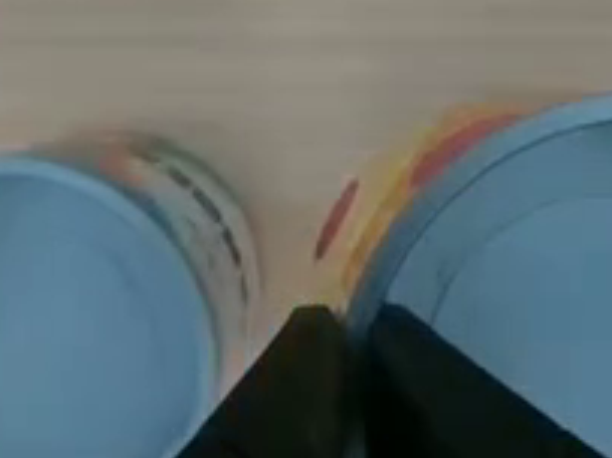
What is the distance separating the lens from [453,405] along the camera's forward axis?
81 mm

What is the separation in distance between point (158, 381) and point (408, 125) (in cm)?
7.7

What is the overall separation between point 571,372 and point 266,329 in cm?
10.1

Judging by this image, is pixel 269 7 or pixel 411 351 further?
pixel 269 7

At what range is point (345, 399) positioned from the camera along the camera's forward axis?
87 millimetres

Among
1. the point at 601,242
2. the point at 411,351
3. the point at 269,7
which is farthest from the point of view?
the point at 269,7

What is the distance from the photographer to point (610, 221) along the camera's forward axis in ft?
0.392

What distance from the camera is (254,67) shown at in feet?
0.668

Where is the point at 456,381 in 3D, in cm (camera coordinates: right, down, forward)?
(1.3, 1.3, 8.6)

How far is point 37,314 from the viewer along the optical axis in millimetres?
164

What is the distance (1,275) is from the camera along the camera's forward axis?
163 millimetres

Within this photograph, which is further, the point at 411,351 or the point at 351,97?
the point at 351,97

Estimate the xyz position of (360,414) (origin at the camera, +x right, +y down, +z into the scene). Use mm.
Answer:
(5, 18, 95)

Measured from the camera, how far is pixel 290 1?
0.657 feet

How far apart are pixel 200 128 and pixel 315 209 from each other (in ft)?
0.098

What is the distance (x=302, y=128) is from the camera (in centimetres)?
20.5

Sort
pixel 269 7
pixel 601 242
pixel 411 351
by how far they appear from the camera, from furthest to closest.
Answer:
pixel 269 7, pixel 601 242, pixel 411 351

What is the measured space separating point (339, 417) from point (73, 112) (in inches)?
5.72

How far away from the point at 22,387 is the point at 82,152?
4.4 cm

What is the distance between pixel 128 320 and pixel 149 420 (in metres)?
0.017

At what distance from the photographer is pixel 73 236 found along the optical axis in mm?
159

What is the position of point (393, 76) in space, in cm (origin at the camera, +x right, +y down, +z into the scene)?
(1.8, -3.1, 20.1)
